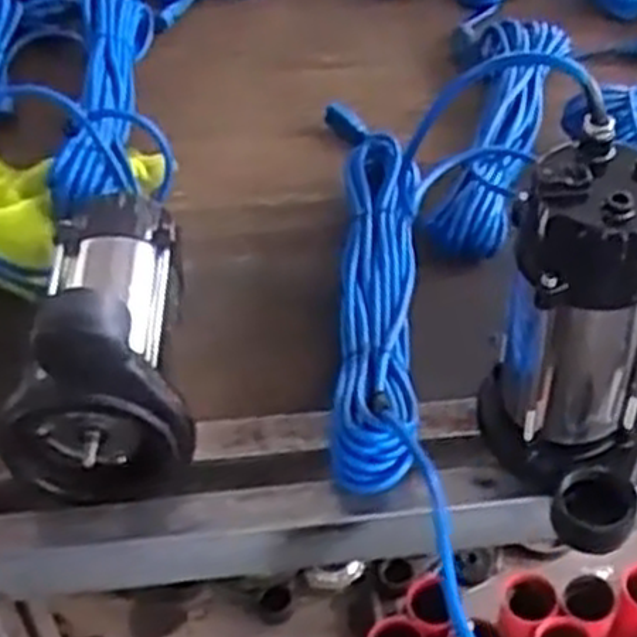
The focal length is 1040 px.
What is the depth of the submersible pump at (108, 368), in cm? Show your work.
Edge pixels: (88, 204), (115, 501)
Real span ≈ 21.1 cm
Apparent span = √((115 - 88)² + (501 - 204)²) = 298 px
Distance from the camera = focal length × real span / apparent span = 1040 × 21.1 / 298 = 73.6 cm
